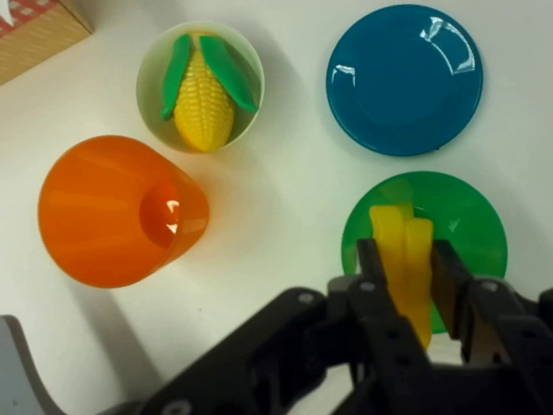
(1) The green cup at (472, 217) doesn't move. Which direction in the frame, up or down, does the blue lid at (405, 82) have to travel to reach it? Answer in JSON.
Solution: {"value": "down"}
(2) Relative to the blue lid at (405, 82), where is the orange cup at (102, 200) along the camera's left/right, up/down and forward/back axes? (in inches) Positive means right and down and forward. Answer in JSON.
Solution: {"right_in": -7.3, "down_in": 3.0, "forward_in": -0.7}
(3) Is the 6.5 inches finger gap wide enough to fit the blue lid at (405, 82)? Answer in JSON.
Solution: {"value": true}
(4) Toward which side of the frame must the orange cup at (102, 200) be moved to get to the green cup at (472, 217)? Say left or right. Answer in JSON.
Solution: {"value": "right"}
